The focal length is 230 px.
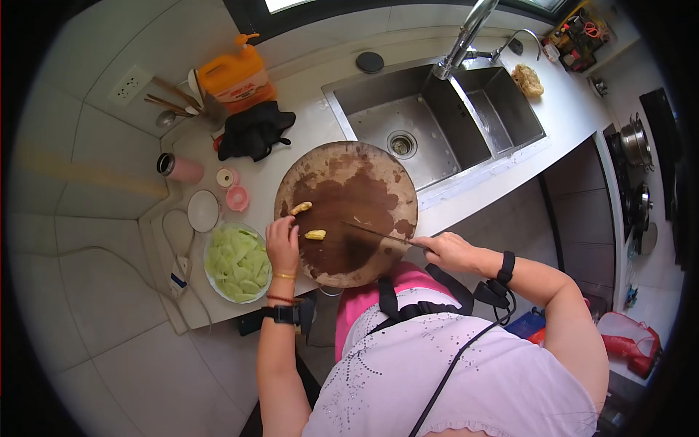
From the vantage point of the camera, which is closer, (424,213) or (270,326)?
(270,326)

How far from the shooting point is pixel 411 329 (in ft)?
0.911

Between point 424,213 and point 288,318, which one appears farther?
point 424,213

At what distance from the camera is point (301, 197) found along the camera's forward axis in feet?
1.685

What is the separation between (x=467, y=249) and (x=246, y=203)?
51.1 cm

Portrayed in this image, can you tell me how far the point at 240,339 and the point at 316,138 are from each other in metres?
0.821

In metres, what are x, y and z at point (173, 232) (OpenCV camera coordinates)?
(-0.521, 0.055, 0.518)

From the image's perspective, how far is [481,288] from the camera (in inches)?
12.80

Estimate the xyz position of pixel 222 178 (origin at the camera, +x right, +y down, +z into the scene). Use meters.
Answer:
(-0.334, -0.095, 0.523)

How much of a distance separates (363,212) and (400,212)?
85 mm

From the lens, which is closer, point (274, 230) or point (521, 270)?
point (521, 270)

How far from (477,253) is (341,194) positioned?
31.7 cm

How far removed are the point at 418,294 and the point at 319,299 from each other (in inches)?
40.11

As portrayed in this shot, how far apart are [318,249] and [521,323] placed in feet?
5.647

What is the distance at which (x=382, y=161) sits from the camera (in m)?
0.516

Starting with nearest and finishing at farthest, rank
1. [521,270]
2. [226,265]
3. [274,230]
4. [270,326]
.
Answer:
[521,270] < [270,326] < [274,230] < [226,265]

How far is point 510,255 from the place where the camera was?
1.038 ft

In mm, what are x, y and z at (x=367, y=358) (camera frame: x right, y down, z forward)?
(25, 185, 245)

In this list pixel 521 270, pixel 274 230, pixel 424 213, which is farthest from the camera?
pixel 424 213

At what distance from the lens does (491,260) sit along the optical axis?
0.324 m

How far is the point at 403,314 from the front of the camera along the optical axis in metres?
0.322

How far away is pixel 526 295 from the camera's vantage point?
0.281 metres

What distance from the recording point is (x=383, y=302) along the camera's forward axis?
1.150 ft
